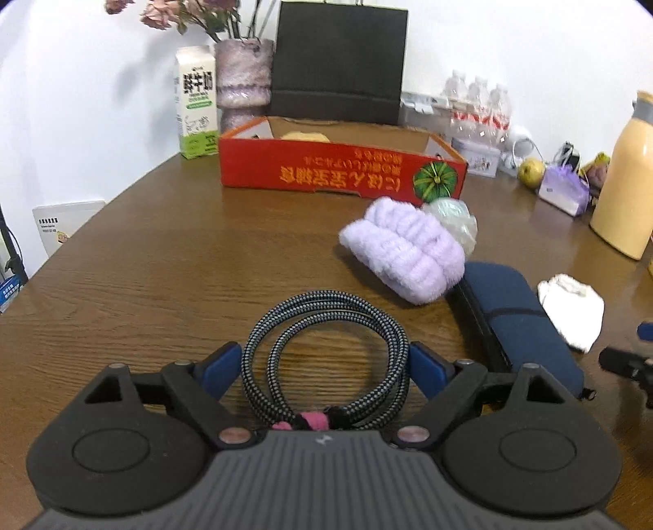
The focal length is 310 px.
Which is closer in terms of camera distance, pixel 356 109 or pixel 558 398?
pixel 558 398

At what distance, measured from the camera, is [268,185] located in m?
0.389

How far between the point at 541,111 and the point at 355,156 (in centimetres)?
67.4

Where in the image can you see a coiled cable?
(327, 359)

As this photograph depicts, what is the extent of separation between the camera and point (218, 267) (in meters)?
0.249

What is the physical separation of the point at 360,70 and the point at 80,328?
0.591 metres

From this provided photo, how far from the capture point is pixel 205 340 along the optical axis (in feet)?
0.604

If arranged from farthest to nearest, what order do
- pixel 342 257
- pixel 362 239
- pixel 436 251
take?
pixel 342 257
pixel 362 239
pixel 436 251

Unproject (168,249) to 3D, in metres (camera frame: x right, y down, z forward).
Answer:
(-0.151, -0.021, 0.266)

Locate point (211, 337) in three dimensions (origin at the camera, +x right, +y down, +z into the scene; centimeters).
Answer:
(-7.4, 4.3, 18.6)

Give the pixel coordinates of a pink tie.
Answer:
(312, 422)

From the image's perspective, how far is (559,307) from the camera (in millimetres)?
211

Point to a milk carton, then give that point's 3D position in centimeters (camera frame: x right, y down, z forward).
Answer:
[196,102], at (-24.3, -32.0, 47.5)

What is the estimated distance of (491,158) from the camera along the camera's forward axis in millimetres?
560

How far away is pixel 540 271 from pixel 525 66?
0.648 meters

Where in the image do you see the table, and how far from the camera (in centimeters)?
[163, 265], 24.6 centimeters

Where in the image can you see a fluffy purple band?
(404, 253)

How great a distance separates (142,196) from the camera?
1.234ft

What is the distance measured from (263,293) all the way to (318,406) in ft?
0.331

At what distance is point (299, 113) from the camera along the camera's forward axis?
0.541 metres

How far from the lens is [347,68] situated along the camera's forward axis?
0.488 metres

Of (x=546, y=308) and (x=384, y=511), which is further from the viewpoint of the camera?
(x=546, y=308)

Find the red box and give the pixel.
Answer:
(339, 167)
